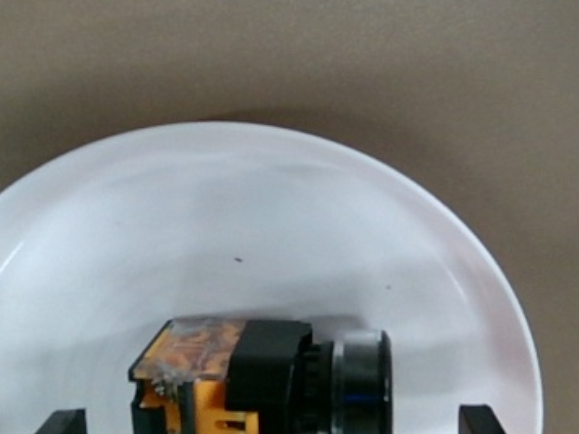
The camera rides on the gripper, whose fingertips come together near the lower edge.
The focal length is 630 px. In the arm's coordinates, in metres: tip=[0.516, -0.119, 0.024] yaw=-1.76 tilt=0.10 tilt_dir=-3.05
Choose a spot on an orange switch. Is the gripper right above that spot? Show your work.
Orange switch: at (264, 394)
Where the gripper would land: (272, 418)
Offset right in the picture ~ -0.002 m
Offset up in the picture ~ 0.010 m
Picture right, in the arm's axes = (cos(yaw), sin(yaw)) = (cos(-1.76), sin(-1.76)) = (-0.188, -0.982)
Picture up, in the arm's axes = (-sin(yaw), cos(yaw)) = (0.982, -0.188)
Move = offset right * picture right + offset up * picture up = -0.002 * (-0.188, -0.982) + 0.010 * (0.982, -0.188) = (0.010, 0.000) m
Goal = tip + move = (0.516, -0.119) + (0.010, 0.000) = (0.526, -0.119) m
Length of the move = sqrt(0.010**2 + 0.000**2) = 0.010 m
Lined up (within 0.02 m)? 0.010 < 0.02, so yes
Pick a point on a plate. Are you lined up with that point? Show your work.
Plate: at (36, 286)
Where the gripper would land: (272, 418)
Offset right in the picture ~ -0.069 m
Offset up in the picture ~ 0.027 m
Picture right, in the arm's axes = (cos(yaw), sin(yaw)) = (cos(-1.76), sin(-1.76)) = (-0.188, -0.982)
Picture up, in the arm's axes = (-sin(yaw), cos(yaw)) = (0.982, -0.188)
Move = offset right * picture right + offset up * picture up = -0.069 * (-0.188, -0.982) + 0.027 * (0.982, -0.188) = (0.039, 0.063) m
Goal = tip + move = (0.516, -0.119) + (0.039, 0.063) = (0.555, -0.056) m
Length of the move = sqrt(0.039**2 + 0.063**2) = 0.074 m
Lined up (within 0.02 m)? 0.074 >= 0.02, so no
